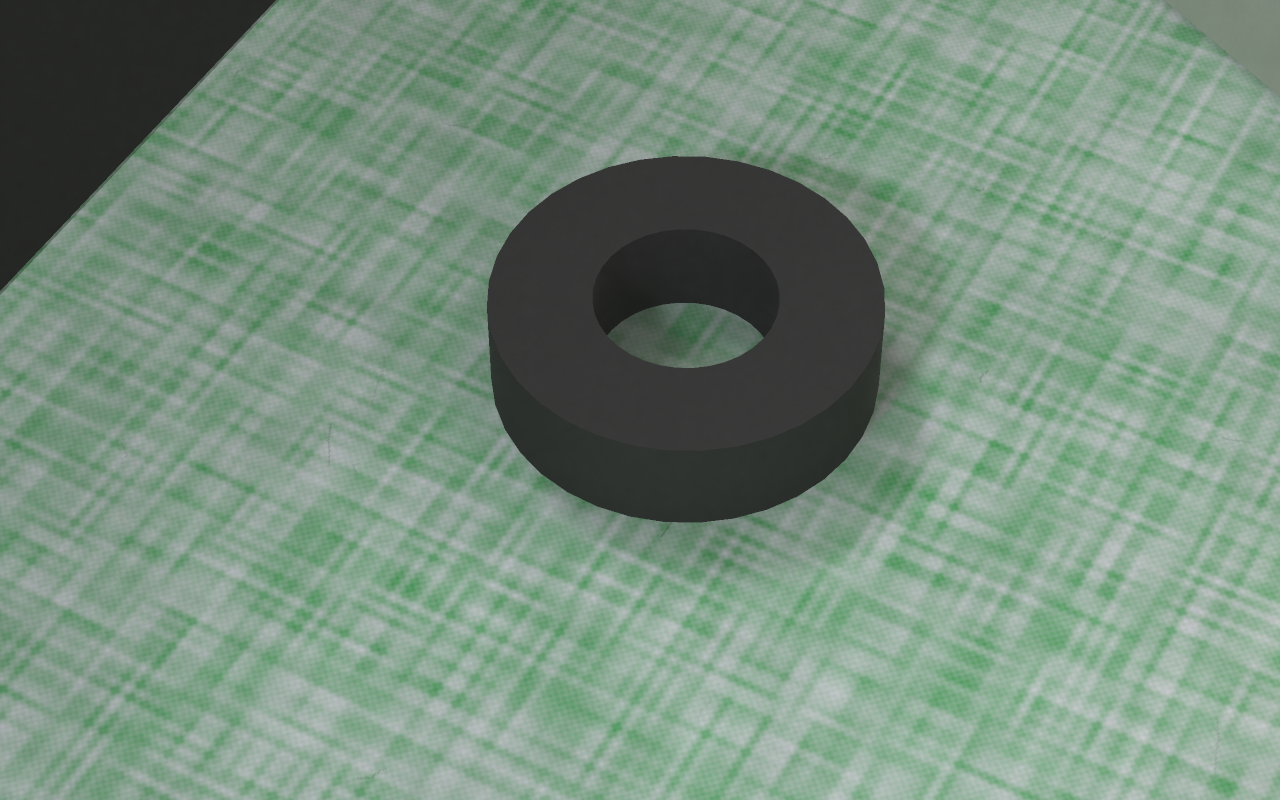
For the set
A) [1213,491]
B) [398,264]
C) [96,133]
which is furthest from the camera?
[96,133]

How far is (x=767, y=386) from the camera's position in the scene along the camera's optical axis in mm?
503

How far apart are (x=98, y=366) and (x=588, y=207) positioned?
0.297 ft

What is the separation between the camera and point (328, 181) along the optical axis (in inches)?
22.09

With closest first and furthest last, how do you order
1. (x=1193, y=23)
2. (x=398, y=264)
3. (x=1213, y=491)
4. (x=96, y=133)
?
(x=1213, y=491)
(x=398, y=264)
(x=1193, y=23)
(x=96, y=133)

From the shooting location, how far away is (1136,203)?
557 mm

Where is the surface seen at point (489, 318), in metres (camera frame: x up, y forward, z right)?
(0.014, 0.513, -0.025)

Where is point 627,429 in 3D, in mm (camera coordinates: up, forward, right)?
(-5, 497, -2)

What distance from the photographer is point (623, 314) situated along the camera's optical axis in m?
0.537

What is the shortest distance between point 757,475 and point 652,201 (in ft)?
0.190

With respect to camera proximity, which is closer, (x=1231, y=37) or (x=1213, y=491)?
(x=1213, y=491)

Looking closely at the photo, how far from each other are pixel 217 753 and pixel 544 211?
11.4 cm

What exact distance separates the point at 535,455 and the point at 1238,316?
12.9cm

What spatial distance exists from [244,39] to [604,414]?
0.133 m

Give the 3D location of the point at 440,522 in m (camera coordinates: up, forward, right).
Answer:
(-0.021, 0.509, -0.034)

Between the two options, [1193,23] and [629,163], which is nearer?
[629,163]

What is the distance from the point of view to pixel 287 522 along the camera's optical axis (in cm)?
50.9

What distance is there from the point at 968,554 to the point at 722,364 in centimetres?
5.2

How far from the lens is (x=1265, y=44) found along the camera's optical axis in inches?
22.45

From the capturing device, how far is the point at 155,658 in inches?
19.33

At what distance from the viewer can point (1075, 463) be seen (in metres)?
0.517

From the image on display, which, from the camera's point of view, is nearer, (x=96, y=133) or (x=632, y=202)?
(x=632, y=202)

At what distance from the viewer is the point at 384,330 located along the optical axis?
53.7 cm
